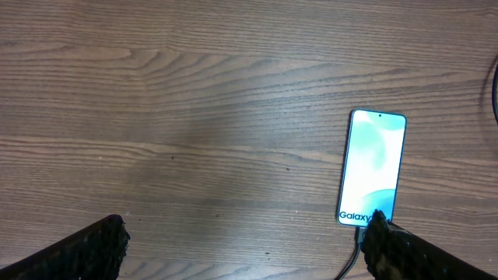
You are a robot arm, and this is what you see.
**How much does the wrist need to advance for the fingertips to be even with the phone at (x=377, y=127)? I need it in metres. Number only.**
0.241

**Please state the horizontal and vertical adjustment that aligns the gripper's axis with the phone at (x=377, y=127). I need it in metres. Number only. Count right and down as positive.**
(0.173, 0.061)

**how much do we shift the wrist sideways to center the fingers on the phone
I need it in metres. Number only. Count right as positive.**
0.173

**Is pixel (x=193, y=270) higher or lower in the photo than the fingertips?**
lower

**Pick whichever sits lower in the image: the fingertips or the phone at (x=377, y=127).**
the fingertips

